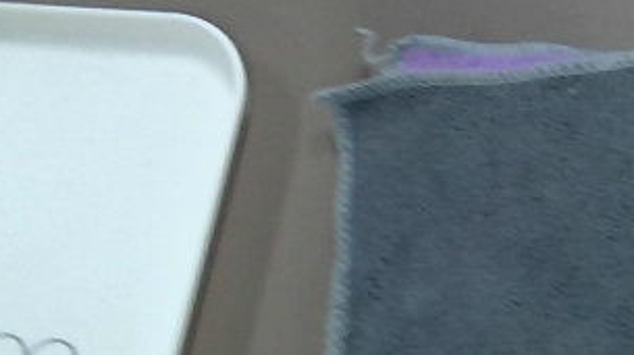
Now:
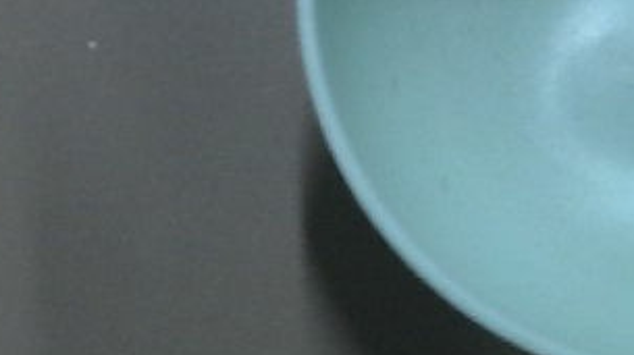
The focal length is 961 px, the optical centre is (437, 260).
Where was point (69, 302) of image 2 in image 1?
out of view
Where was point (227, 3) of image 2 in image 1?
out of view
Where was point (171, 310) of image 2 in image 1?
out of view
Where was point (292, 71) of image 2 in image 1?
out of view
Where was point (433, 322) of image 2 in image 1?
out of view
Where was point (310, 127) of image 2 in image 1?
out of view
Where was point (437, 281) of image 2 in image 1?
out of view
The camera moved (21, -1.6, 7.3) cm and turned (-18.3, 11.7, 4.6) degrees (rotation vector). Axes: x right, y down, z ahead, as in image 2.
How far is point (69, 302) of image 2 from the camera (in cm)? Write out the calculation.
In image 1: out of view, so can't triangulate
Depth by eye ≈ 21.3 cm
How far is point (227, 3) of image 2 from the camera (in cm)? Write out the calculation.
In image 1: out of view, so can't triangulate
Depth by eye ≈ 21.6 cm
